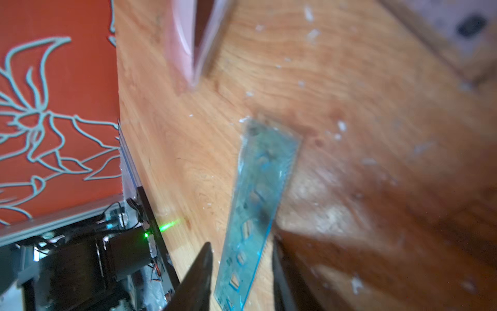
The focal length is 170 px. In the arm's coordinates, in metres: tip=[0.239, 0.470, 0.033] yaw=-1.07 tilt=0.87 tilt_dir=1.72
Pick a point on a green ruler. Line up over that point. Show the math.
Green ruler: pixel (258, 204)
Going straight down, the gripper lands at: (262, 239)
Offset right in the image ≈ -0.003 m
Offset up in the image ≈ 0.020 m
Image right, in the arm's axes = (cos(yaw), sin(yaw)) = (cos(-1.07), sin(-1.07)) = (0.480, -0.877)
Image up, in the arm's axes = (-sin(yaw), cos(yaw)) = (0.877, 0.480)
Move = offset right × image right + offset up × image up = -0.003 × (0.480, -0.877) + 0.020 × (0.877, 0.480) = (0.016, 0.012) m
Target = tip + move = (0.239, 0.470) + (0.016, 0.012) = (0.255, 0.482) m
Distance to move = √(0.016² + 0.012²) = 0.02000 m
Lined up already (within 0.02 m)? 0.02000 ≥ 0.02, so no
